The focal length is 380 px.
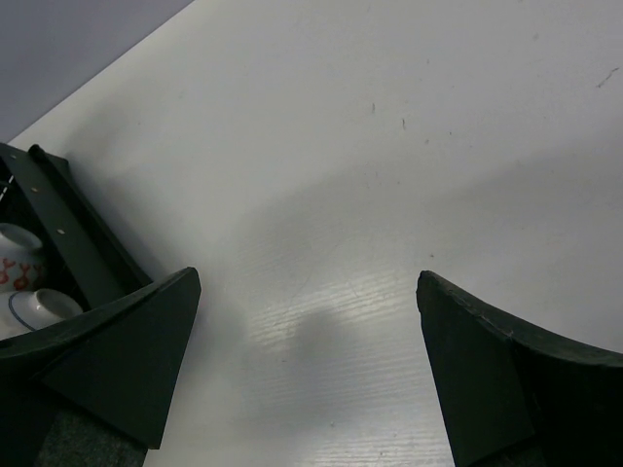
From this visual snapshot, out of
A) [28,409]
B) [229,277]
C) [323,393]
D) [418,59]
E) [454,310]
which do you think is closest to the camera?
[28,409]

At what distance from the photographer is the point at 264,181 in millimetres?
405

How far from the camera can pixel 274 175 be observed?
0.401 metres

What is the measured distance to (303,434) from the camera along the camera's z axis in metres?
0.327

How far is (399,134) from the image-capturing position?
1.127ft

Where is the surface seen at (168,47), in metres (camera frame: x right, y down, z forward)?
(-0.213, -0.261, 0.536)

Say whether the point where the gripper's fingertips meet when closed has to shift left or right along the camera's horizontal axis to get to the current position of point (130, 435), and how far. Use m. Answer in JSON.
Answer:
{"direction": "left", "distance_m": 0.044}

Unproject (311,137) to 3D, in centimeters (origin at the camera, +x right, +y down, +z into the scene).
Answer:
(-0.8, -9.5, 38.9)

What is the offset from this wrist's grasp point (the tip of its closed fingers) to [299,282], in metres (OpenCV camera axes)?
(-0.013, 0.029, 0.211)

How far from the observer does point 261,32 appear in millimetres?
455

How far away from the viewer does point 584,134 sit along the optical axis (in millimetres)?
274

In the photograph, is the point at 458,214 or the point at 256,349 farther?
the point at 256,349

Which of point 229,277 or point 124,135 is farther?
point 124,135

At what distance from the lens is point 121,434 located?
0.094 m

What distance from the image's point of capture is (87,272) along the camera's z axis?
369mm

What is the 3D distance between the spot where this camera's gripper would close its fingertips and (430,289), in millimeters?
47

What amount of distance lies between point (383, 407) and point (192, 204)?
0.990 ft

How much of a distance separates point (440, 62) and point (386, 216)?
14.6 centimetres

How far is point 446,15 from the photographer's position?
0.346 meters

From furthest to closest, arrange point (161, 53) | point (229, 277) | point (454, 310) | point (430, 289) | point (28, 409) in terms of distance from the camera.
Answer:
point (161, 53)
point (229, 277)
point (430, 289)
point (454, 310)
point (28, 409)

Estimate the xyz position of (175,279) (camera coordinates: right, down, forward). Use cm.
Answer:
(-4.9, 1.6, 12.9)

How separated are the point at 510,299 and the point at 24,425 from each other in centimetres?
28.3

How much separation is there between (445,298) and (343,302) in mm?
225

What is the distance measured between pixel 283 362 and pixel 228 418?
8.3 cm

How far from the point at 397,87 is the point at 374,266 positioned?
168 millimetres

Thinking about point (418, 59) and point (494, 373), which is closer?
point (494, 373)

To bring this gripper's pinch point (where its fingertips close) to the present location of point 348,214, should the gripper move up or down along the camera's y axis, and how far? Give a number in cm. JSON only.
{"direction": "up", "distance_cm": 3.4}
